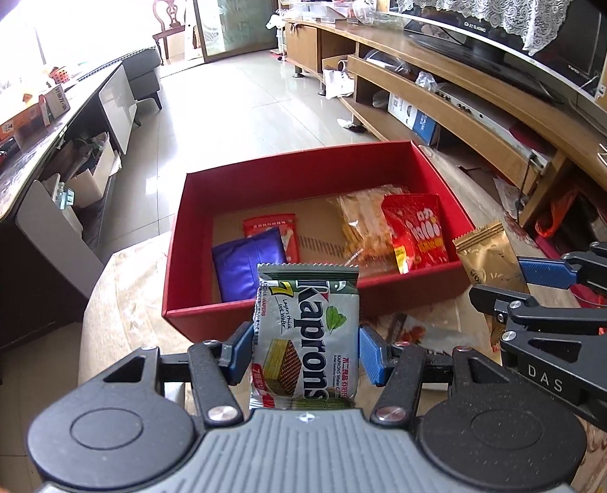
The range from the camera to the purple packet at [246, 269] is 0.269 m.
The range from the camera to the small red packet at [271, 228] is 0.300 m.
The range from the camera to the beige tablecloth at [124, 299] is 0.278 m.
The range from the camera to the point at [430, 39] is 0.659 m.
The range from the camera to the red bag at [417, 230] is 0.266 m.
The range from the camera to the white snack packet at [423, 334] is 0.230 m.
